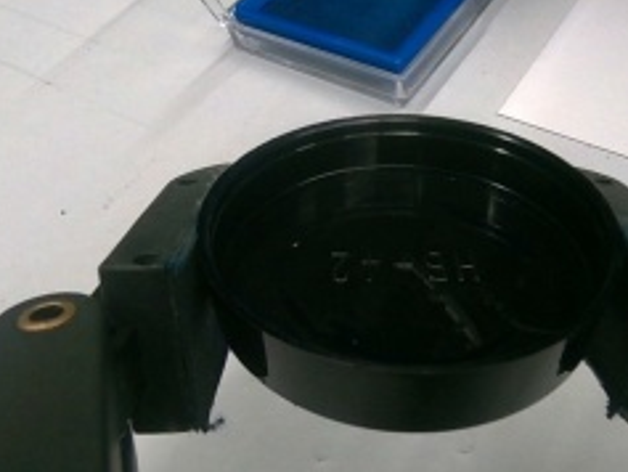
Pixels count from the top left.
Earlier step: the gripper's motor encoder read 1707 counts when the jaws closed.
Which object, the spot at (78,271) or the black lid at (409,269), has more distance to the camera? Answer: The spot at (78,271)
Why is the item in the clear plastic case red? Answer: It isn't red; the item in the clear case is blue.
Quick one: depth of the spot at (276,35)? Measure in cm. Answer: 23.2 centimeters
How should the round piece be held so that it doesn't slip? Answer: Grip it firmly by its outer rim.
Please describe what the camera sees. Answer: A shallow, round black piece with raised lettering inside sits between two dark gripper jaws. Behind it, on a pale surface, is a blue item in a clear plastic case. Part of a white sheet shows at the upper right.
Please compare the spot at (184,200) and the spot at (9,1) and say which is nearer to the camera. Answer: The spot at (184,200)
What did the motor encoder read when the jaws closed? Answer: It read 1707 counts.
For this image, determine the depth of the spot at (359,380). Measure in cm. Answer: 7.2 centimeters
